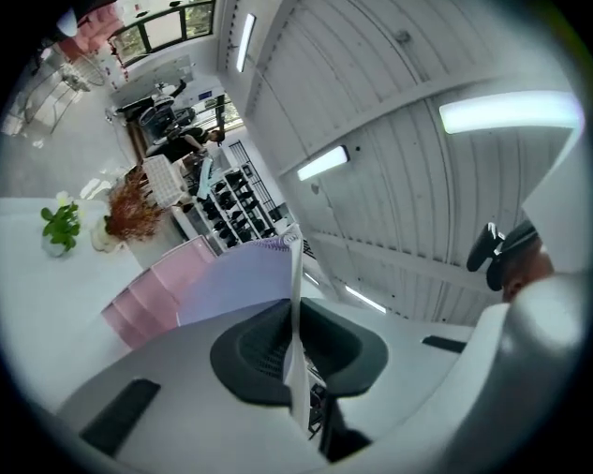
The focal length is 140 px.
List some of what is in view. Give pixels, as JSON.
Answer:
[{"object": "organizer", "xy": [147, 291]}]

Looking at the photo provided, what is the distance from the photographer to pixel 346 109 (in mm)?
1287

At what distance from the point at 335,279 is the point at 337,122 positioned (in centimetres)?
470.5

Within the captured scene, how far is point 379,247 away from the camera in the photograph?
2261mm

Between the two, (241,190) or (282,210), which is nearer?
(241,190)

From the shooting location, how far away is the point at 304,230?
4.218 meters

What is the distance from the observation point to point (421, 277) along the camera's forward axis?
1.797 metres

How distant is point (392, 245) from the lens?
2.030m

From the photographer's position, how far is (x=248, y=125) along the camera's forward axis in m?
3.072

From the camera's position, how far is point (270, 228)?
10.870ft

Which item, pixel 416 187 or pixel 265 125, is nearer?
pixel 416 187

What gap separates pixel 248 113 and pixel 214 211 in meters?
2.689

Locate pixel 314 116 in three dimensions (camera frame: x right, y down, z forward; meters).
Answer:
(0.269, -1.784, 1.703)

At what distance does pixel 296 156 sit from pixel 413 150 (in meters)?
2.174

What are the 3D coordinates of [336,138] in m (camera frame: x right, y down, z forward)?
(0.491, -1.195, 1.467)

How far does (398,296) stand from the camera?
250.5 centimetres

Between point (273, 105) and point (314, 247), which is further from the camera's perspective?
point (314, 247)

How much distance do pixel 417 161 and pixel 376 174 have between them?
552 millimetres
